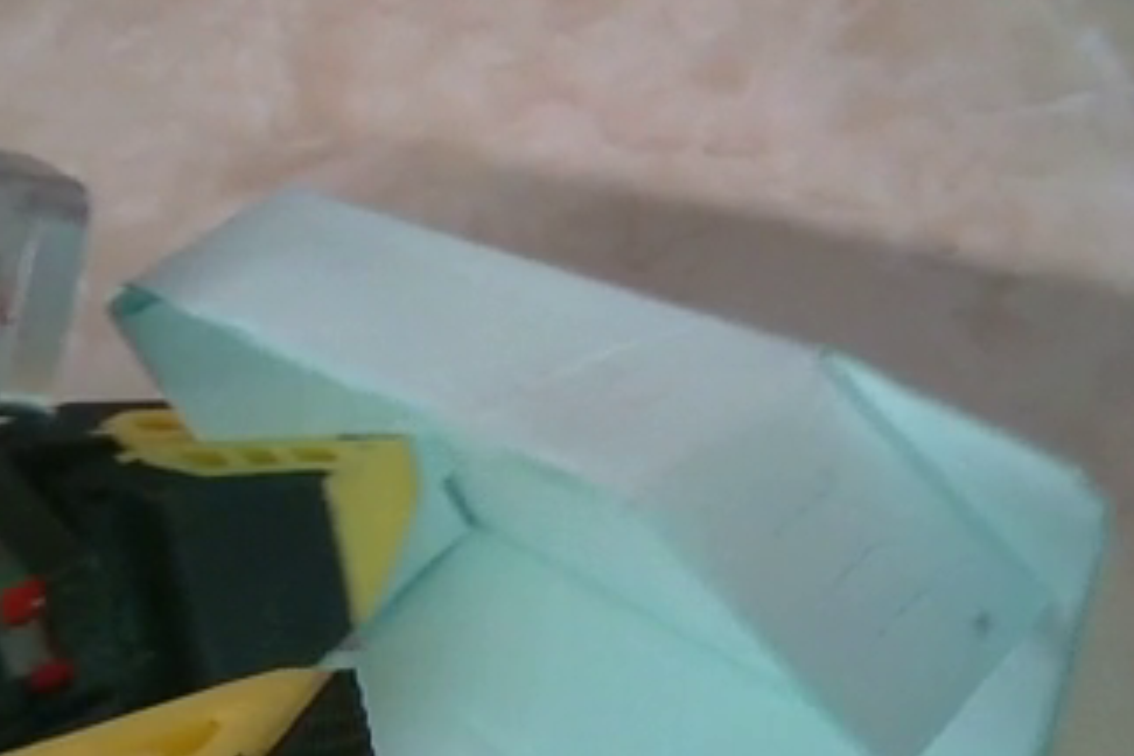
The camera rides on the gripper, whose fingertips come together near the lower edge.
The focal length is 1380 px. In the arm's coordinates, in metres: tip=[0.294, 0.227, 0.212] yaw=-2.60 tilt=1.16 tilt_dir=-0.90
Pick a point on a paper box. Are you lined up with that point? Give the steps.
Paper box: pixel (691, 519)
Going straight down, the gripper lands: below the image
Gap right in the image ~ -0.026 m
Gap up in the image ~ 0.050 m
Image right, in the arm's axes = (cos(yaw), sin(yaw)) = (cos(-2.60), sin(-2.60)) = (-0.857, -0.516)
Image up, in the arm's axes = (-sin(yaw), cos(yaw)) = (0.516, -0.857)
Move = gap right * image right + gap up * image up = -0.026 * (-0.857, -0.516) + 0.050 * (0.516, -0.857) = (0.048, -0.029) m
Goal = tip + move = (0.294, 0.227) + (0.048, -0.029) = (0.342, 0.198) m
Length of the move = sqrt(0.048**2 + (-0.029)**2) = 0.056 m
Lined up (within 0.02 m)? 0.056 >= 0.02, so no
